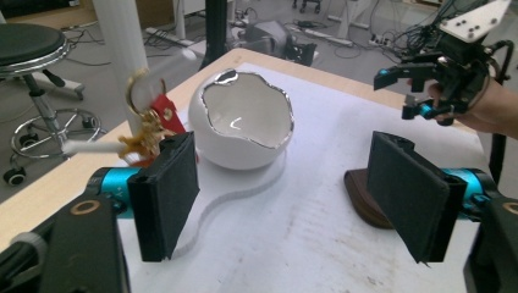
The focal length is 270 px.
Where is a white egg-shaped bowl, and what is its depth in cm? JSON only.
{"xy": [242, 123], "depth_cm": 37.6}
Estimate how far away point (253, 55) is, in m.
0.70
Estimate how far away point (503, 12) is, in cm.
31.5
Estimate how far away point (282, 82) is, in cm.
57.5
